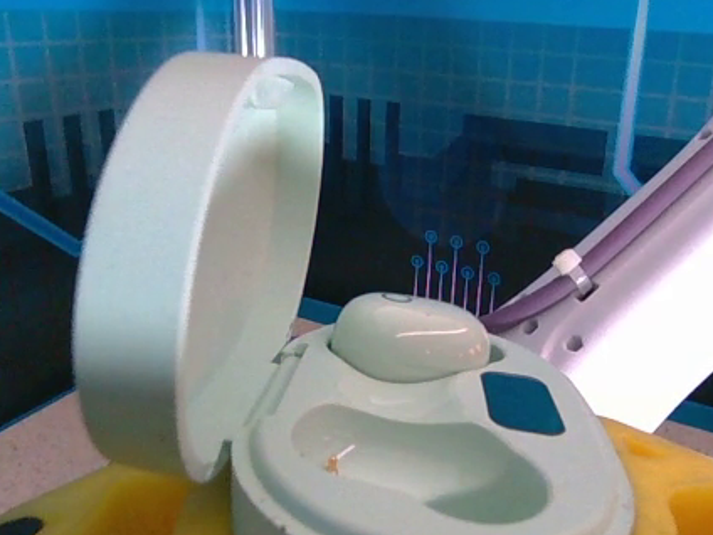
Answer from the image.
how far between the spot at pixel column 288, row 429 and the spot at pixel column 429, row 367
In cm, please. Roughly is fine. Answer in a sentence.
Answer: The actual distance between the spot at pixel column 288, row 429 and the spot at pixel column 429, row 367 is close to 2cm.
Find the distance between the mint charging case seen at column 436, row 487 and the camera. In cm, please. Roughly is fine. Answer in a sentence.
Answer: In this image, the depth of the mint charging case seen at column 436, row 487 is roughly 6cm.
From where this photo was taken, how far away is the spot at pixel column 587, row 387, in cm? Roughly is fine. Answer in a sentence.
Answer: The distance from the camera to the spot at pixel column 587, row 387 comes out to 20cm.
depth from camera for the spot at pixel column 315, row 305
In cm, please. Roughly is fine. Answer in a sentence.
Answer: The distance from the camera to the spot at pixel column 315, row 305 is 99cm.
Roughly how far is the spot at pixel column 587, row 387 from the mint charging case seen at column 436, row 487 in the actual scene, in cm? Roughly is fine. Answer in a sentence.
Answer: The distance from the spot at pixel column 587, row 387 to the mint charging case seen at column 436, row 487 is 15cm.
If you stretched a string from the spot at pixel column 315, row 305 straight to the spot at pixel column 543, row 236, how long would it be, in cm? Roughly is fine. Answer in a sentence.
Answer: The straight-line distance between the spot at pixel column 315, row 305 and the spot at pixel column 543, row 236 is 37cm.
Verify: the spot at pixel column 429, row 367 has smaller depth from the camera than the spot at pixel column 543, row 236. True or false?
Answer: True
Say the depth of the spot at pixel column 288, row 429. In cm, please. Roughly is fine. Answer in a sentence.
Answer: The camera sees the spot at pixel column 288, row 429 at a depth of 6cm.
